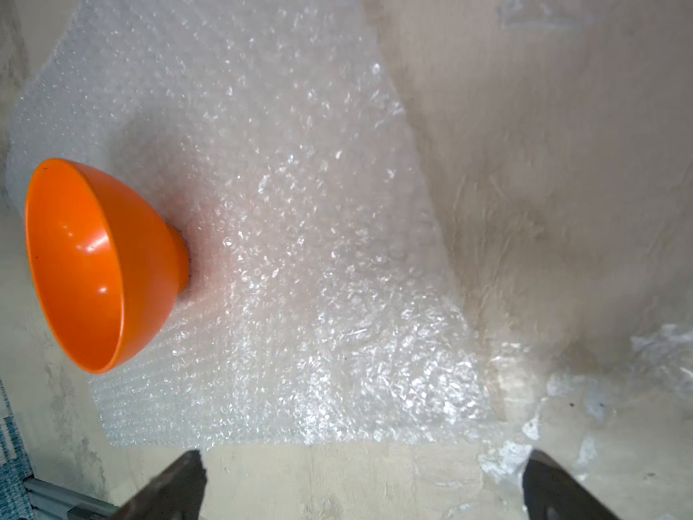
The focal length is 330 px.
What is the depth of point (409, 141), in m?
0.139
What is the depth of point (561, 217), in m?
0.118
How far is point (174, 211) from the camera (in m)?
0.222
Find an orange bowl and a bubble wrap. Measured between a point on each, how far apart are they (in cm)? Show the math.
Orange bowl: at (74, 209), depth ≈ 21.0 cm
Bubble wrap: at (232, 103), depth ≈ 18.1 cm
Gap in the image plane ≈ 12.4 cm
Depth gap = 21.0 - 18.1 = 2.9 cm
Distance = √(gap in the image plane² + depth gap²) = √(12.4² + 2.9²) = 12.7 cm
